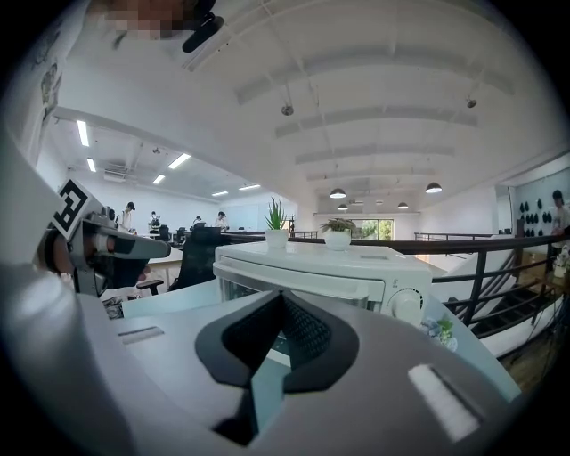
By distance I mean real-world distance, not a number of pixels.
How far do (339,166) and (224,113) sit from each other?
3.86 m

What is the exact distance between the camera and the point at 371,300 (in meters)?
0.16

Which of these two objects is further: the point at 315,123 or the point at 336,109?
the point at 315,123

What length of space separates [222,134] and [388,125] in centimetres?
372.6

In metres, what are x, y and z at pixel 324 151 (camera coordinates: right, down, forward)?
(1.248, -2.277, 3.753)

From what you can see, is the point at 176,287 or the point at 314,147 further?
the point at 314,147

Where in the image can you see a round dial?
(407, 305)

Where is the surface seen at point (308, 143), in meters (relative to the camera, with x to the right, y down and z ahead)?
(0.704, -2.357, 3.493)

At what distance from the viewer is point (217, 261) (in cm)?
29.8

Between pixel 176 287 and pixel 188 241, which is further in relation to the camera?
pixel 188 241

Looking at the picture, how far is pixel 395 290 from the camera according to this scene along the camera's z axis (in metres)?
0.14

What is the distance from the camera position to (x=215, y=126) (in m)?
1.79

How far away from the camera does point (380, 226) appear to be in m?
5.10

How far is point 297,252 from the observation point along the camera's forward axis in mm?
282

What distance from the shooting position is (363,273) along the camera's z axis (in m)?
0.16

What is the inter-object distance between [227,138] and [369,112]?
3068mm

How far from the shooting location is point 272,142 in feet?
10.75

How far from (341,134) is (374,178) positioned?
7.979 ft
